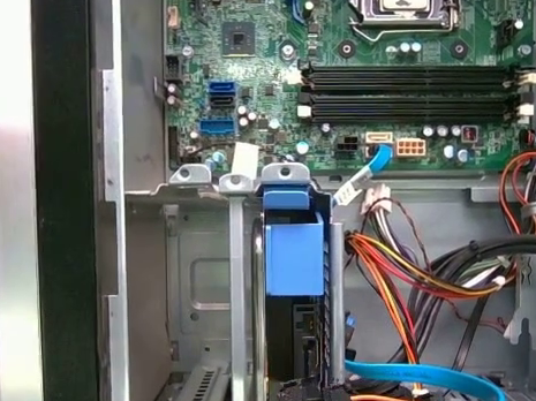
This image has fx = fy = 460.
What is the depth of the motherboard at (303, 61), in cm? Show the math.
True size ~ 25.0 cm
Endpoints: (165, 61), (533, 61)
Apparent size = 533 - 165 = 368 px
Distance from the camera = focal length * true size / apparent size = 460 * 25.0 / 368 = 31.2 cm
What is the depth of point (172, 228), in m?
0.328
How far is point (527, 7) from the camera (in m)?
0.310
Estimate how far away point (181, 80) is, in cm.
30.4
